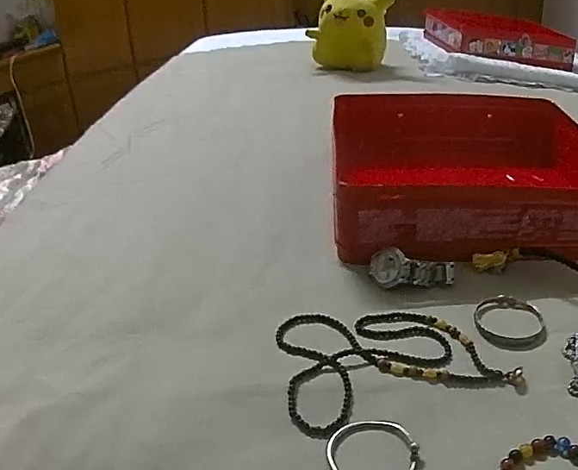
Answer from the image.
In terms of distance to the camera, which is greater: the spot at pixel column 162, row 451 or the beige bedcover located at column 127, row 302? beige bedcover located at column 127, row 302
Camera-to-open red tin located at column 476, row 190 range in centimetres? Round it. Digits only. 37
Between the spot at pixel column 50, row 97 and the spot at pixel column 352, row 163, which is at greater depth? spot at pixel column 50, row 97
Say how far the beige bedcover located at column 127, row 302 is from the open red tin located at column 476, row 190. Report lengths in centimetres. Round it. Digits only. 28
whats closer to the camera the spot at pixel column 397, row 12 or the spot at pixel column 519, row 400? spot at pixel column 519, row 400
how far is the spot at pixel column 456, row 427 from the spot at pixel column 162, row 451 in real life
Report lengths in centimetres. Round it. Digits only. 17
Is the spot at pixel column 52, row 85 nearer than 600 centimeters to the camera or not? Yes
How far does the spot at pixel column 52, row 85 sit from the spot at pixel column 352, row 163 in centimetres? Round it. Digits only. 236
